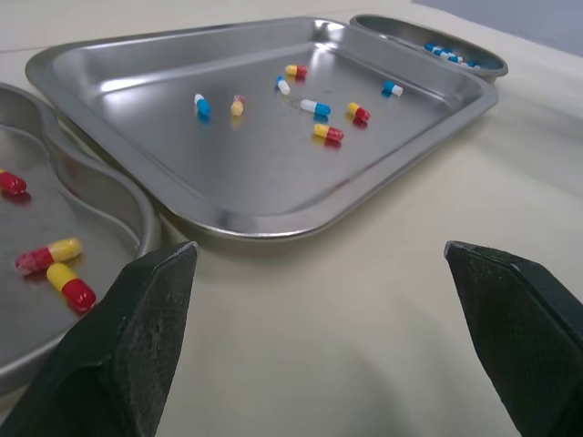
- From where the camera stands, is the spot at (155, 301) or the spot at (61, 51) closer?
= spot at (155, 301)
- Estimate the camera's range to the spot at (559, 103). (in cm) Number only.
= 37.7
- distance camera the spot at (467, 309)
(in cm) Number only.
= 9.1
- Which is farther away in this picture, the spot at (435, 48) or the spot at (72, 96)?
= spot at (435, 48)
- Determine whether the spot at (295, 106) is located at a distance greater than 50 cm from the camera. (Y/N)
= N
